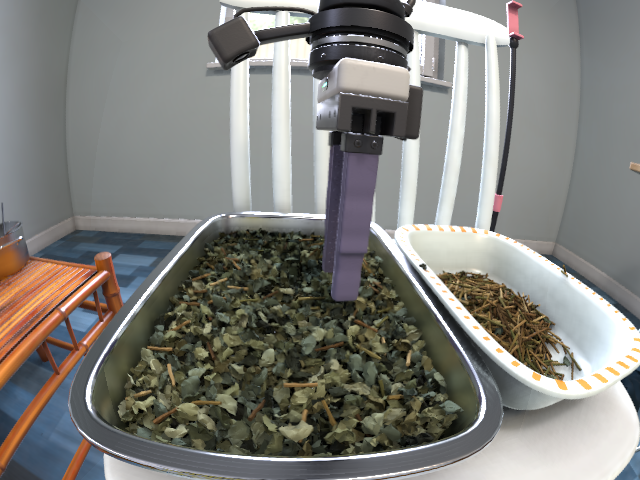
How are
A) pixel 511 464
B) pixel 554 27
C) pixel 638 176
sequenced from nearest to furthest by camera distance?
pixel 511 464
pixel 638 176
pixel 554 27

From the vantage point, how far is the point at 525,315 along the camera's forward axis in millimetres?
211

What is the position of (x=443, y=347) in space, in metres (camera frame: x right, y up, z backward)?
(0.078, -0.068, -0.164)

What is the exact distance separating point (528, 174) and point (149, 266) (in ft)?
7.451

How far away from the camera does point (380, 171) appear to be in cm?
153.6

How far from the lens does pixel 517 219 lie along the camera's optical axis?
1656 millimetres

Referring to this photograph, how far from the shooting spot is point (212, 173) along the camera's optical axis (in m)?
1.511

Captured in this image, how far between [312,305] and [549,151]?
82.76 inches

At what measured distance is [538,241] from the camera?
171.2 centimetres

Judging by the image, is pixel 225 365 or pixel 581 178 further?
pixel 581 178

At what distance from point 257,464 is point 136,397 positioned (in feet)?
0.279

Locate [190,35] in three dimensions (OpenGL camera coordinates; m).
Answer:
(-0.709, 1.119, -1.217)

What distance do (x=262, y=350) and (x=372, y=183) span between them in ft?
0.386

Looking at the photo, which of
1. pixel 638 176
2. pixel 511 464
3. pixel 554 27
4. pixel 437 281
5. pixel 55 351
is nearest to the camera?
pixel 511 464

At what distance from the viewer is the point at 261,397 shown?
5.64 inches

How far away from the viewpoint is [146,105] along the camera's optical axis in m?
1.344

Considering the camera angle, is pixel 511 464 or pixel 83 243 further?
pixel 83 243

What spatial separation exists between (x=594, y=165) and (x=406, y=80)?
2.186 m

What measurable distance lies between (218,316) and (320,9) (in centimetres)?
21.2

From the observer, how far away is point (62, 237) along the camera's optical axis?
1.428 metres

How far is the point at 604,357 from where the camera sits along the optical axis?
0.146 meters

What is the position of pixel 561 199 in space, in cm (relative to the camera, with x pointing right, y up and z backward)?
(176.1, 29.5, -160.8)

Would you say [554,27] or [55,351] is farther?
[554,27]
